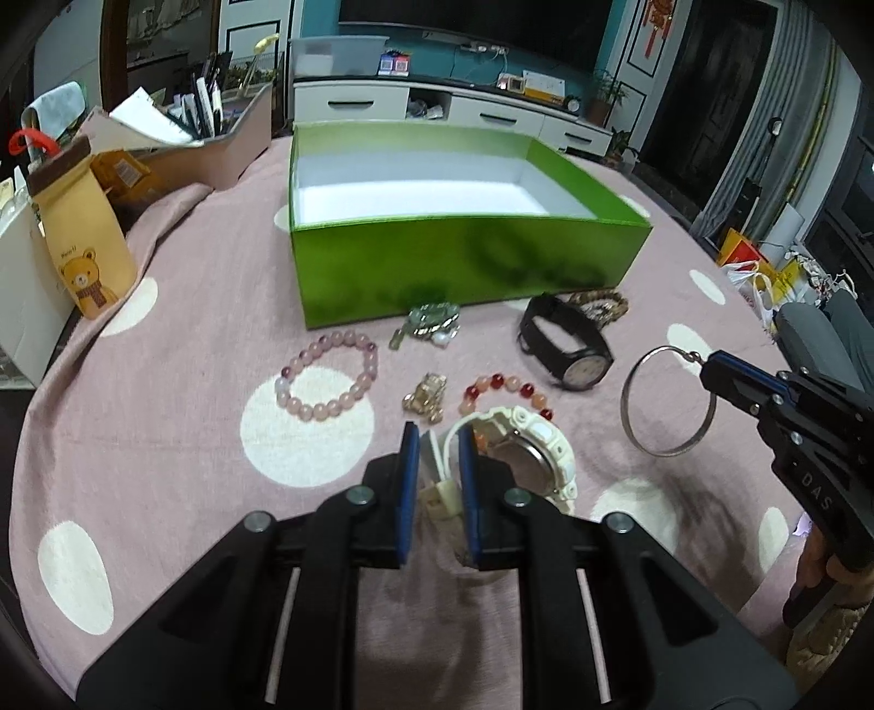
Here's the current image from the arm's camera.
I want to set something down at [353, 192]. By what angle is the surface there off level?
3 deg
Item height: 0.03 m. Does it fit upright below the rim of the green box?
yes
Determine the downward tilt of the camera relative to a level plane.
51 deg
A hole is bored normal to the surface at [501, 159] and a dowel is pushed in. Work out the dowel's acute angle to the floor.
1 deg
